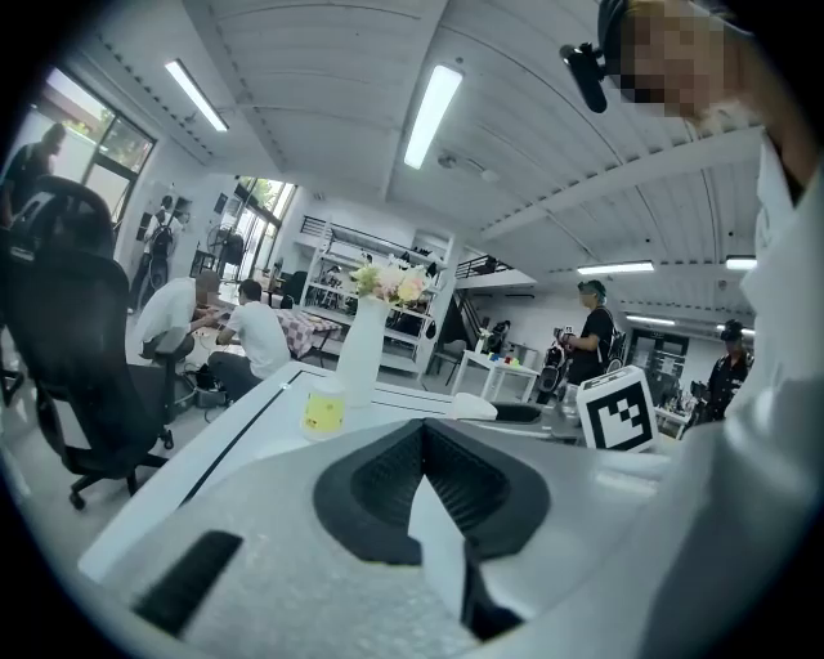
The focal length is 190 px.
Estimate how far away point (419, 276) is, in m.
0.37
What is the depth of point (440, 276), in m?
3.35
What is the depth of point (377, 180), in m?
2.67
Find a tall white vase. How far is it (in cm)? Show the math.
Location: (358, 364)
Edges: (343, 348), (381, 355)
Size in the image = sqrt((381 - 343)^2 + (355 - 348)^2) = 39 px
Physical size: about 8.1 cm
Distance = focal length * physical size / size in the image = 190 * 8.1 / 39 = 39.5 cm
